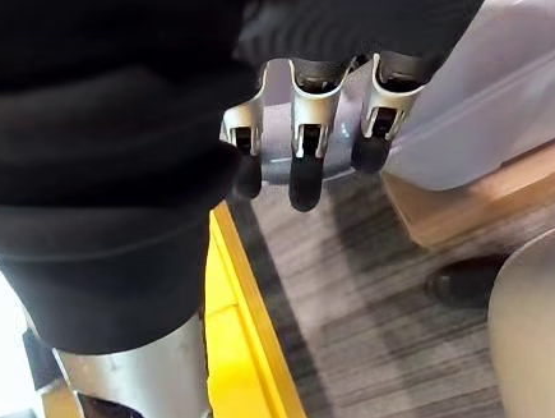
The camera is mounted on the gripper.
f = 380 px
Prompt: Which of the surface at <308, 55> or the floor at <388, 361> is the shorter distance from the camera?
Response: surface at <308, 55>

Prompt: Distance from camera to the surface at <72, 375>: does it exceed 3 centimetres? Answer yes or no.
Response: yes

